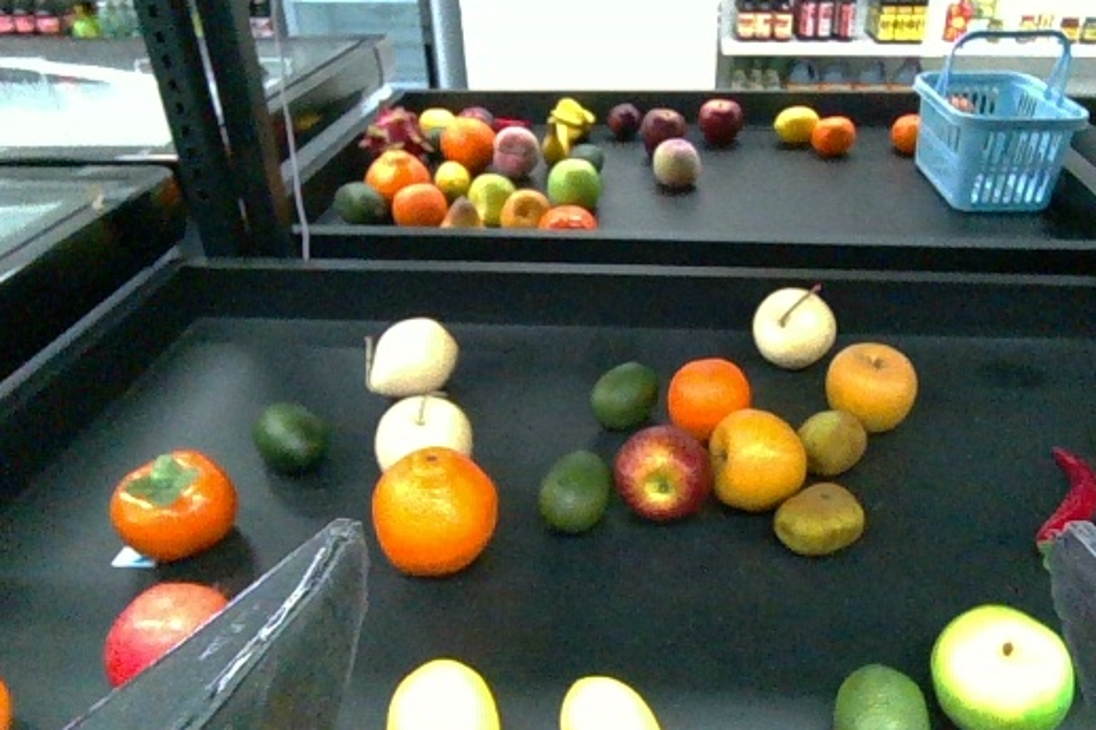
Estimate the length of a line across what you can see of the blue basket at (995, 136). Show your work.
Real size ≈ 26.1 cm
Edges: (921, 121), (1086, 121)
Size in pixels = 1086 − 921 = 165 px
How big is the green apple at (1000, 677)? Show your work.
Real size ≈ 8.4 cm
Edges: (953, 725), (1049, 629)
Size in pixels = √((1049 − 953)² + (725 − 629)²) = 136 px
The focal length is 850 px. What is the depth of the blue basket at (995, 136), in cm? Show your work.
Distance from the camera = focal length × real size ÷ size in pixels = 850 × 26.1 ÷ 165 = 134.5 cm
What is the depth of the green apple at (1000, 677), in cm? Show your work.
Distance from the camera = focal length × real size ÷ size in pixels = 850 × 8.4 ÷ 136 = 52.5 cm
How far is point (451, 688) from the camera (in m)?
0.509
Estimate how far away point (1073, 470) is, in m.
0.743
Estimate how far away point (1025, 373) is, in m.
0.901
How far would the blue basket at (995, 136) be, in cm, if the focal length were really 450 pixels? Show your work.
Distance from the camera = focal length × real size ÷ size in pixels = 450 × 26.1 ÷ 165 = 71.2 cm
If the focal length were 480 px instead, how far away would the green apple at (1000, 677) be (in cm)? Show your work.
Distance from the camera = focal length × real size ÷ size in pixels = 480 × 8.4 ÷ 136 = 29.6 cm
